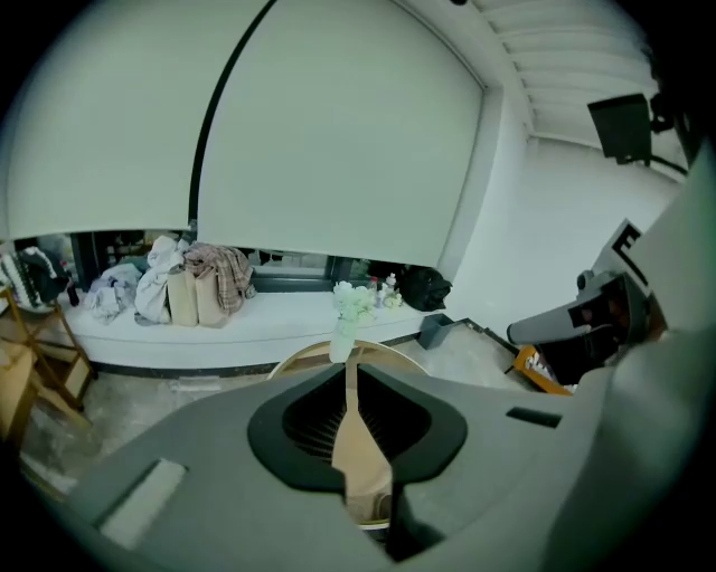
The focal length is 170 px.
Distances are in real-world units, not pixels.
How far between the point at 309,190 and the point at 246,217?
326mm

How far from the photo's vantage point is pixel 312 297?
1.052m

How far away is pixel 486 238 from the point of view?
138.2 centimetres

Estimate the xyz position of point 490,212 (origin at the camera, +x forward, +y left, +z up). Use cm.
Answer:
(124.9, -124.2, 63.8)

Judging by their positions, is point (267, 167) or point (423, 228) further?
point (423, 228)

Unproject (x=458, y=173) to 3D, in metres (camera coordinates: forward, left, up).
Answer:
(1.143, -0.857, 0.906)

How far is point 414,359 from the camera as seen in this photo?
4.259 ft

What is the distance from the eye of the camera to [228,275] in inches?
24.40

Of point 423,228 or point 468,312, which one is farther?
point 468,312

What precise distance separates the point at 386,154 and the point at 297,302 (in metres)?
1.014

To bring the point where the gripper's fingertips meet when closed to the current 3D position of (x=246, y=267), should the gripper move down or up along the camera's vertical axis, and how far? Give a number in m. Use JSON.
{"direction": "up", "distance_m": 0.124}

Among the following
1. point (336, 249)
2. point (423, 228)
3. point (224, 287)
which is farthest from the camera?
point (423, 228)

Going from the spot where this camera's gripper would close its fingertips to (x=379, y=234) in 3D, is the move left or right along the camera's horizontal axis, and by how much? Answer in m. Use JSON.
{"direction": "right", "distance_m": 0.149}

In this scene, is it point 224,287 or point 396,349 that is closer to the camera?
point 224,287

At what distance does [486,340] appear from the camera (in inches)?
70.46

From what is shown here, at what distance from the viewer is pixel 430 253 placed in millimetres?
1370

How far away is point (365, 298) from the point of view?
0.456m

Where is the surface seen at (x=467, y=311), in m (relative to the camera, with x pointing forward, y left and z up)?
(1.886, -1.402, -0.367)

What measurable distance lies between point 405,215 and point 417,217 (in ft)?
0.416

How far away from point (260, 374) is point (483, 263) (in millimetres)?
2200

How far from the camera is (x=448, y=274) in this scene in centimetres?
142.1

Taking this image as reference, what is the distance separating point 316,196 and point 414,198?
67.8 centimetres

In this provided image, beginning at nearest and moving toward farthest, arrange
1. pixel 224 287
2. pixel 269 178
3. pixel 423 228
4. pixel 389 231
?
pixel 224 287 → pixel 269 178 → pixel 389 231 → pixel 423 228

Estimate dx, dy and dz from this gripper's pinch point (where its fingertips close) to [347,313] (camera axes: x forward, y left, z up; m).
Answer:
(0.299, 0.027, -0.024)

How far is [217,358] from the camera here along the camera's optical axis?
674mm

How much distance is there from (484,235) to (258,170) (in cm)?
181.3

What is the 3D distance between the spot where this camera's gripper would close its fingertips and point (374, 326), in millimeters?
1052
